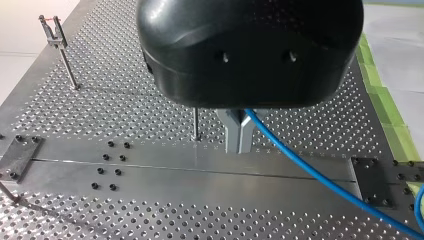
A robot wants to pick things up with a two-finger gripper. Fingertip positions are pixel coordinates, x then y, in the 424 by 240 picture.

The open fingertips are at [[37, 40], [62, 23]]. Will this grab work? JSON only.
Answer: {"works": true}

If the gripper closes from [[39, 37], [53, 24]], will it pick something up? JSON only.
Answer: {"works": true}

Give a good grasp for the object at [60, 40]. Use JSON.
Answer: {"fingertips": [[39, 34], [68, 28]]}

